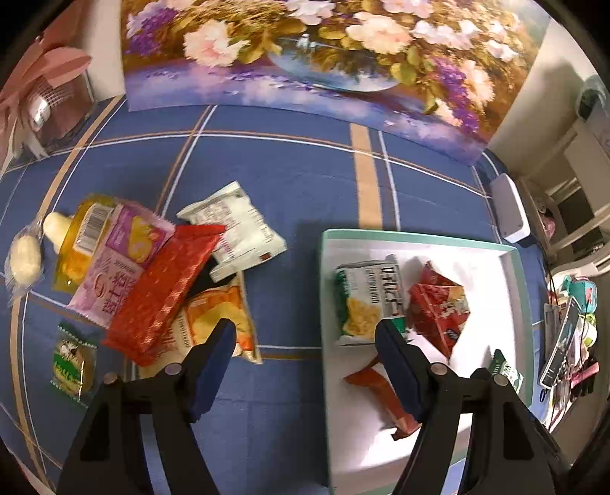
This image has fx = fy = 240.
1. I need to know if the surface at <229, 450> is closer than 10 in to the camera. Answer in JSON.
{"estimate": true}
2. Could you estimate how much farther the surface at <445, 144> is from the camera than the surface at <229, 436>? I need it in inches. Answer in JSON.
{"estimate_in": 6.0}
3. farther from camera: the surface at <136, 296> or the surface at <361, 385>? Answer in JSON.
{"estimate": "surface at <361, 385>"}
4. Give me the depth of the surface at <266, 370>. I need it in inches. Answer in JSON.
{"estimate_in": 6.4}
